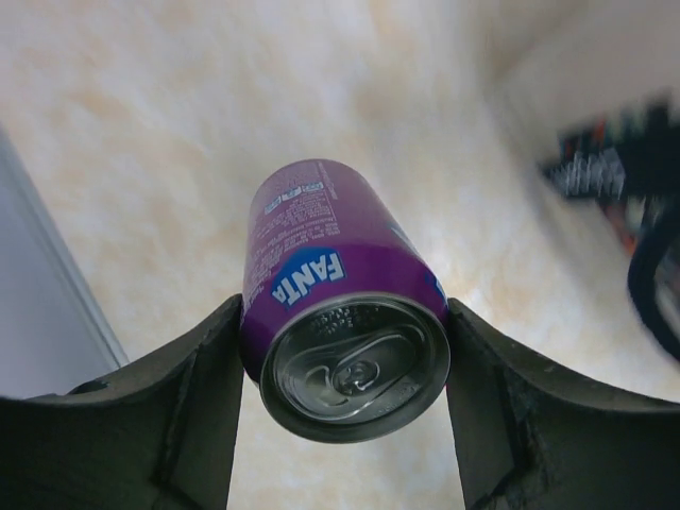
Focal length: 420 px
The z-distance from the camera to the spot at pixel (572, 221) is 347 millimeters.
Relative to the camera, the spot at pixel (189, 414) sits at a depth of 85 millimeters.
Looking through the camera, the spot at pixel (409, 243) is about 134 millimeters away.
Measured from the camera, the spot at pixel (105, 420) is 56 millimeters away.
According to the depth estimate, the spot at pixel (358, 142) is 359 millimeters from the camera.
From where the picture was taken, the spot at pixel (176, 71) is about 369 millimeters away.
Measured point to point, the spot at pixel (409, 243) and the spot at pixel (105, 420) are 98 millimeters apart.
